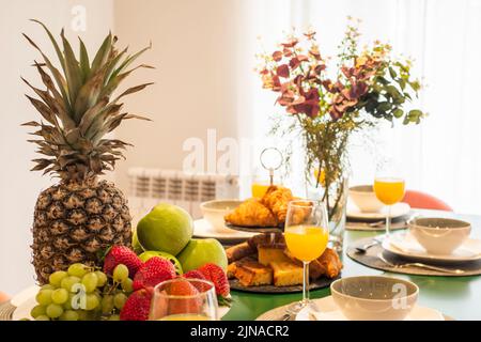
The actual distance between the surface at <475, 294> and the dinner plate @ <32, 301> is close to 0.6 m.
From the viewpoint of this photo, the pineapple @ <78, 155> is 1.4 m away.
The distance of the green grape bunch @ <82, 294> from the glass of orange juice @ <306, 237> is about 0.3 m.
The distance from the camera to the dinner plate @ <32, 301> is 1.3 m.
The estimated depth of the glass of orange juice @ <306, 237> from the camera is 1.4 m.
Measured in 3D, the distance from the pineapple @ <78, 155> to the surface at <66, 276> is 0.2 m.
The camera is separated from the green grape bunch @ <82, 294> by 1.2 m.
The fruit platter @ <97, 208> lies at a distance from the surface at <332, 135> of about 0.5 m.
